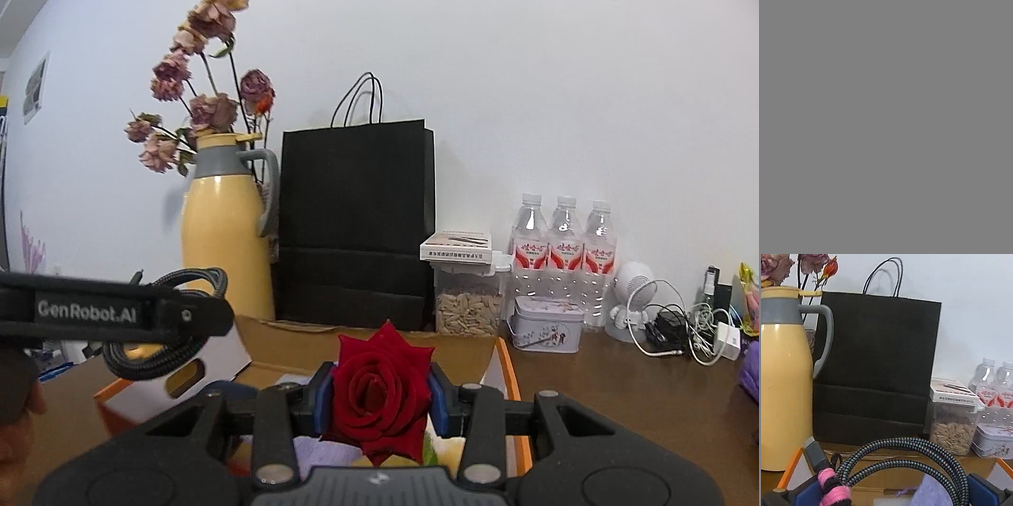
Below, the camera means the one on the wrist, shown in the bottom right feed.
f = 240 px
depth gap the yellow thermos located at column 777, row 396 vs the spot at pixel column 963, row 494:
9.1 inches
distance from the seed jar located at column 954, row 428 to the black paper bag located at column 877, row 364:
8.5 inches
further back: the seed jar located at column 954, row 428 or the spot at pixel column 1003, row 344:
the spot at pixel column 1003, row 344
depth difference (the spot at pixel column 841, row 445 farther than the spot at pixel column 807, row 429):
3.7 inches
camera-to-black paper bag located at column 877, row 364 distance:
19.7 inches
camera range to the tin located at column 995, row 443:
19.9 inches
